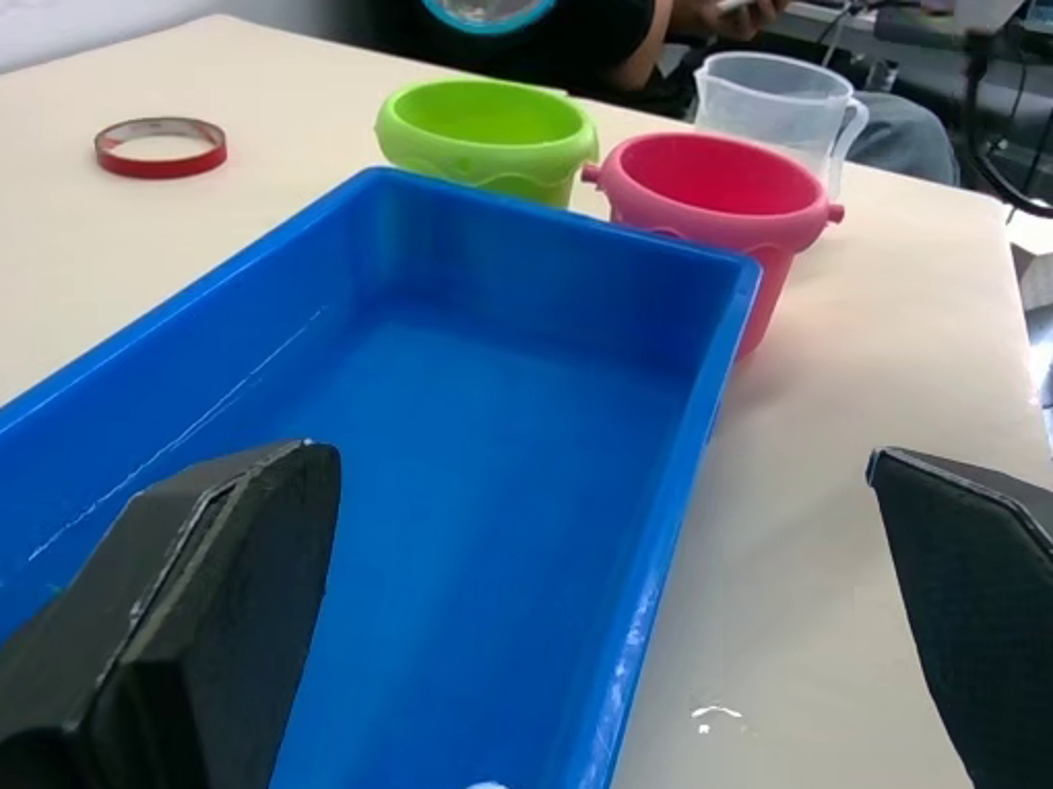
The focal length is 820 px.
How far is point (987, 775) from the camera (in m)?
0.07
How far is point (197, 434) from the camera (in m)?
0.30
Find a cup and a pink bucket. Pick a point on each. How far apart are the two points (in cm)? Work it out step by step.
Cup: at (781, 102), depth: about 44.5 cm
Pink bucket: at (688, 184), depth: about 46.7 cm
Offset across the image: about 6.3 cm
Depth offset = 46.7 - 44.5 = 2.2 cm
Total distance = sqrt(offset across the image^2 + depth offset^2) = sqrt(6.3^2 + 2.2^2) = 6.7 cm
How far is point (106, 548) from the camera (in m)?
0.07
